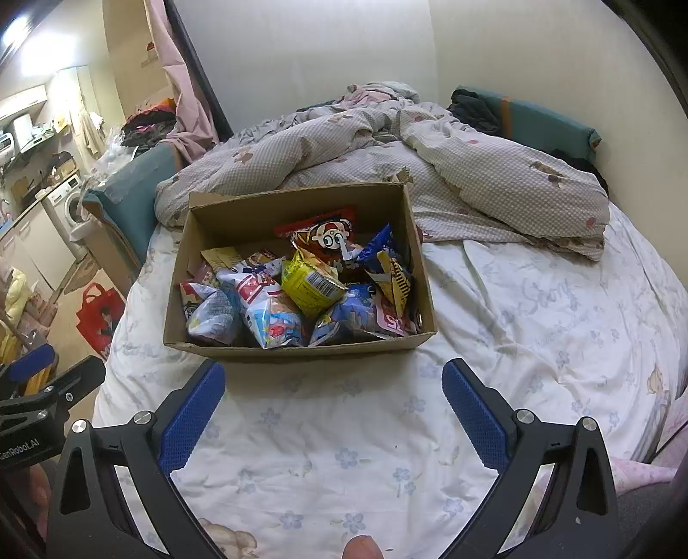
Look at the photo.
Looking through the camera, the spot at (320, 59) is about 114.1 cm away.
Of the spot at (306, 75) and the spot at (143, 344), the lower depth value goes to the spot at (143, 344).
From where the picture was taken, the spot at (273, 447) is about 23.7 cm away.
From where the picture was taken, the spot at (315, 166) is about 57.3 cm away.
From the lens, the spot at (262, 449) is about 23.5 cm away.
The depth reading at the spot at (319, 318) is 28.6 cm.
